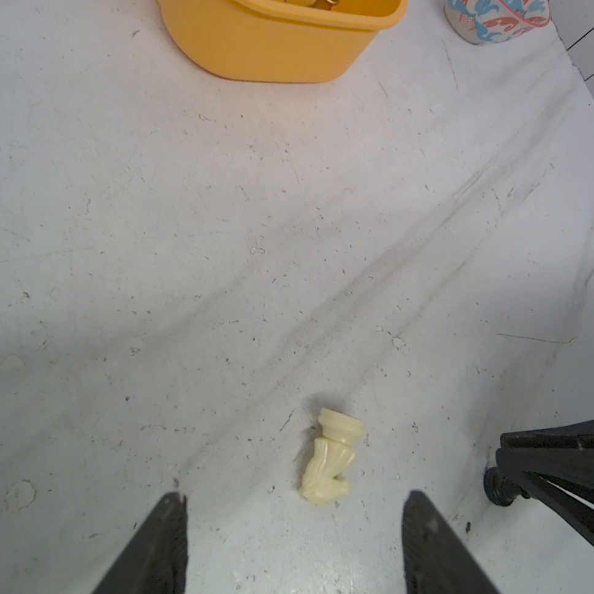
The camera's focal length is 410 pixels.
<question>Give the horizontal offset in the image from the fingertips to the yellow storage box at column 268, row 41.</question>
<answer>0.9 cm to the left</answer>
<question>how far ahead along the gripper direction is the yellow storage box</question>
<answer>approx. 20.4 cm</answer>
<question>Operator here: in the gripper camera, should I jog up or down to aim at the yellow storage box?</question>
<answer>up</answer>
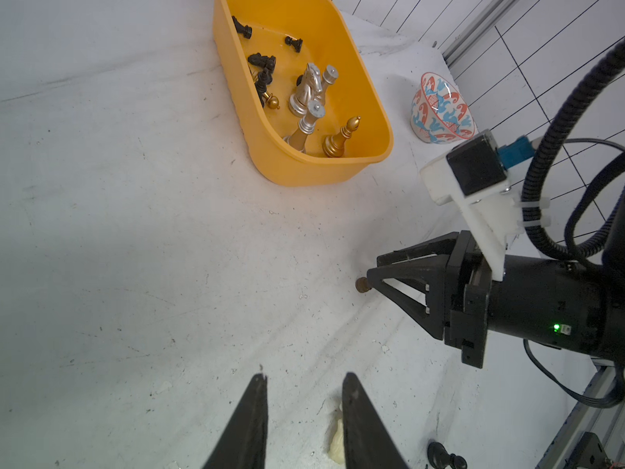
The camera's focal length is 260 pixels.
<question>Give the horizontal offset in the image from the fingertips to the yellow-orange storage box at column 300, row 170.</question>
<answer>0.2 cm to the right</answer>
<question>how far ahead along the gripper direction is the yellow-orange storage box at column 300, row 170</question>
<answer>approx. 18.2 cm</answer>
<question>Operator here: in the gripper camera, should I jog up or down to aim at the yellow-orange storage box at column 300, row 170?</question>
<answer>up</answer>
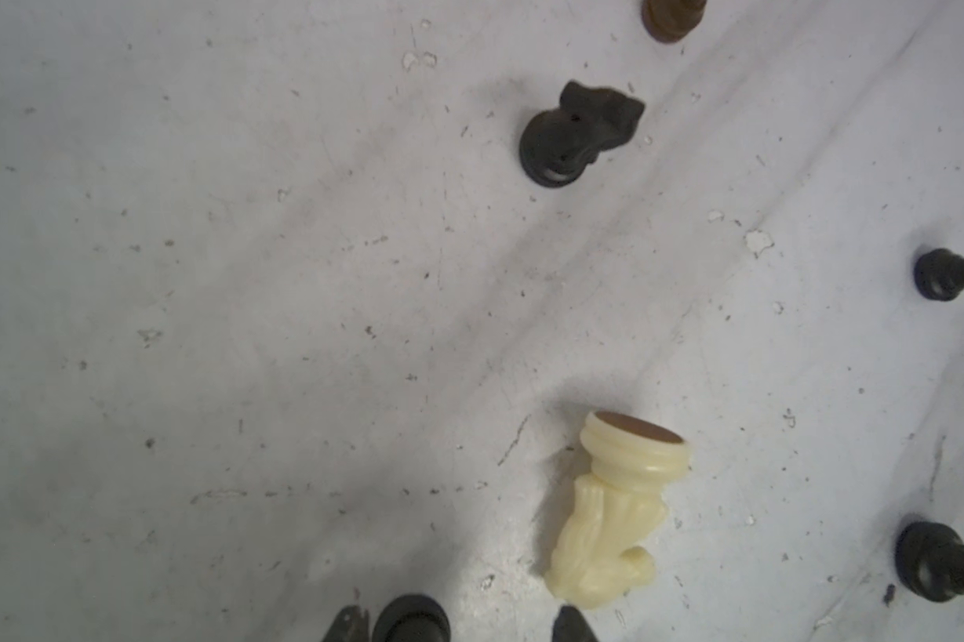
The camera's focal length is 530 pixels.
<question>Give the horizontal offset in the image from the fingertips to the black knight at column 577, row 136.</question>
<answer>2.8 cm to the right</answer>
<question>how far ahead along the gripper direction is the cream knight at column 615, row 510</question>
<answer>approx. 2.4 cm</answer>
<question>Operator here: in the gripper camera, should I jog up or down to aim at the black knight at column 577, row 136?</question>
<answer>up</answer>
